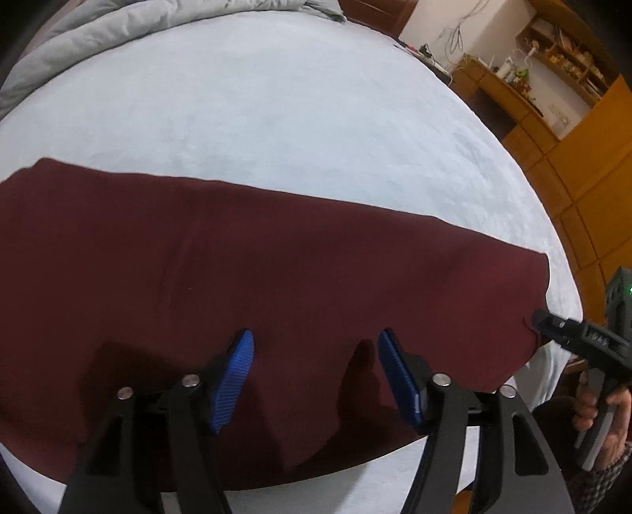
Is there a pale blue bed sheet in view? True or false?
true
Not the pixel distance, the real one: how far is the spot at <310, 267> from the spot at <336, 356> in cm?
5.2 cm
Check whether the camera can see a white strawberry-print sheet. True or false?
false
